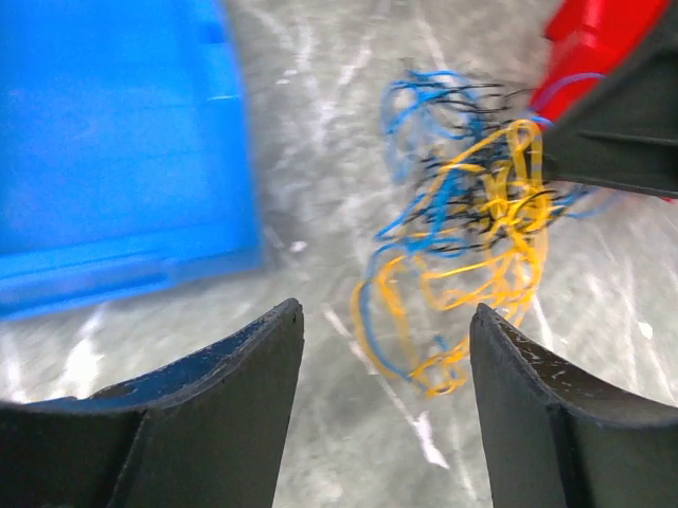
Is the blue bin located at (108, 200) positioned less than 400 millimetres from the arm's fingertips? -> yes
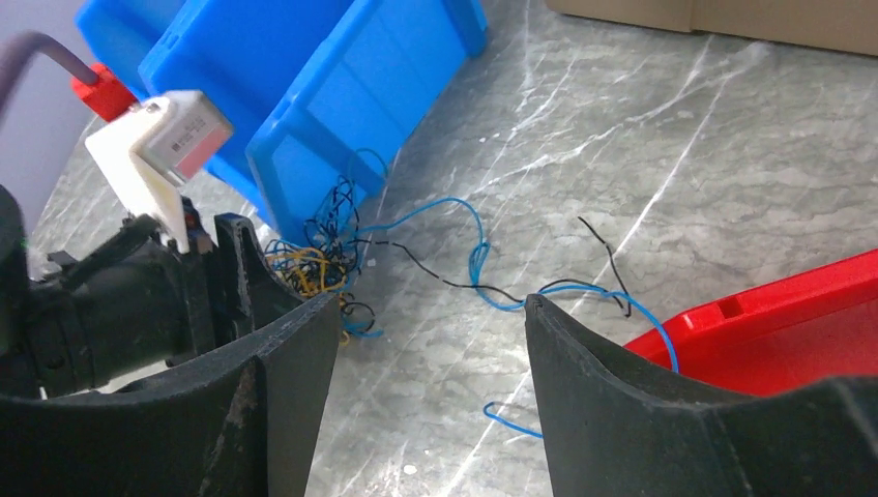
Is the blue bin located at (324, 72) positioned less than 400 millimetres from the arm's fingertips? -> yes
